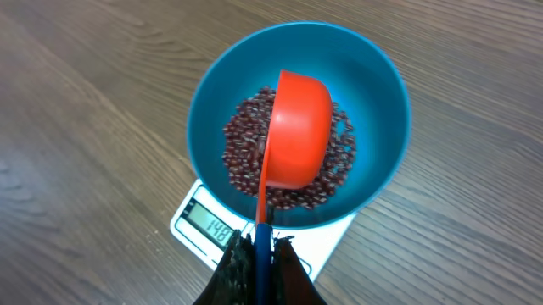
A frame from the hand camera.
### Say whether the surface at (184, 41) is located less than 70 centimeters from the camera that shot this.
yes

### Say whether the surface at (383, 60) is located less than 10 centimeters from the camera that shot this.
no

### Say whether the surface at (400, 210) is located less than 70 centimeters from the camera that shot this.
yes

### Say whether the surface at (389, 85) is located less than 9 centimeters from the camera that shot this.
no

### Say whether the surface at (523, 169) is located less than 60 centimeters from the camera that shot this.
yes

